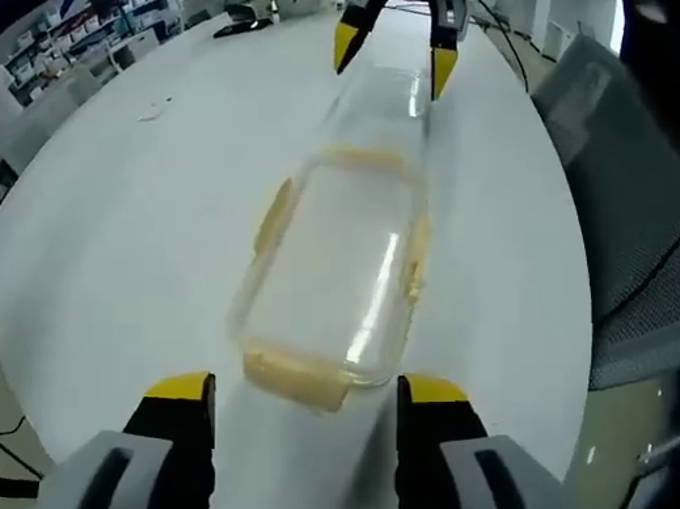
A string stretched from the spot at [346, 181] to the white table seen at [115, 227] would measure 23.5 cm.
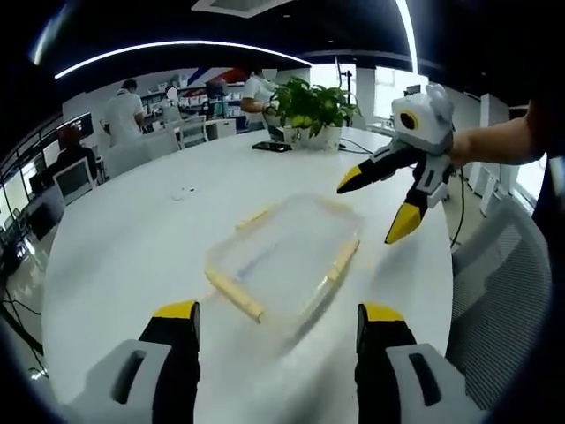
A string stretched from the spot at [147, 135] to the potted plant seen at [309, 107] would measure 85.5 cm.
